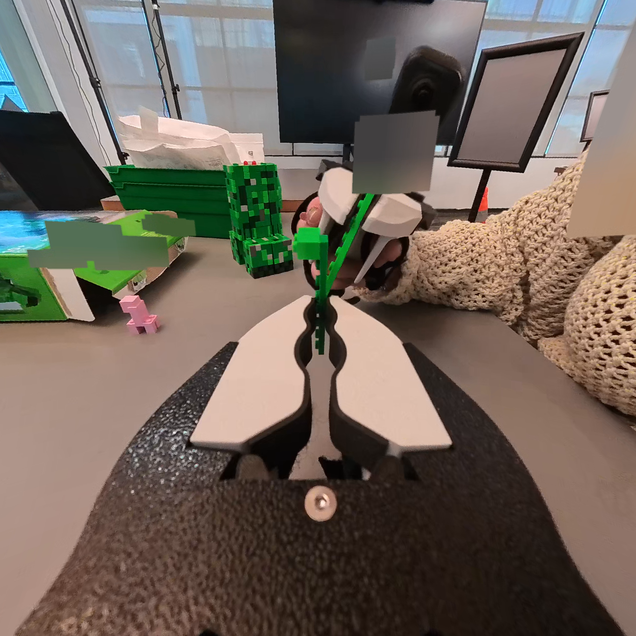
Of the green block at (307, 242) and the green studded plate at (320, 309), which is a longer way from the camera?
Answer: The green studded plate lies farther out.
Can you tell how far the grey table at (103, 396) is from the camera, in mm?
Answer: It's roughly 211 mm from the lens.
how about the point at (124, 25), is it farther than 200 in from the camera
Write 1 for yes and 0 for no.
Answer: 0
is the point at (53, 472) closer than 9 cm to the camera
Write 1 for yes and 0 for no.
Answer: 0
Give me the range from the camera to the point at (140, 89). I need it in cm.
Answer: The depth is 323.9 cm.
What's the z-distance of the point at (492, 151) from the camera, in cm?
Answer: Depth: 86.6 cm.
